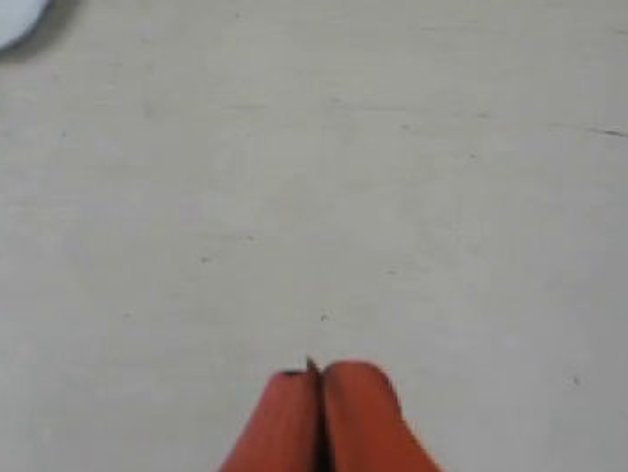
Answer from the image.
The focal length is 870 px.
> i need the depth for the spot at pixel (570, 34)
A rough figure will do.
340 millimetres
> I'd like to know how much farther the spot at pixel (146, 39) is than the spot at pixel (275, 467) from where the camera is. A rough figure will do.
251 millimetres
> Say the depth of the spot at pixel (531, 306). A rough figure will do.
322 millimetres
> How far away from the viewer does the spot at pixel (171, 433) sit? A rough figure will do.
316 millimetres
> Farther one, the spot at pixel (442, 277) or the spot at pixel (272, 432)?
the spot at pixel (442, 277)
> How far do you reckon the spot at pixel (272, 432) is from the spot at pixel (171, 433)? A rough figure will do.
228 millimetres
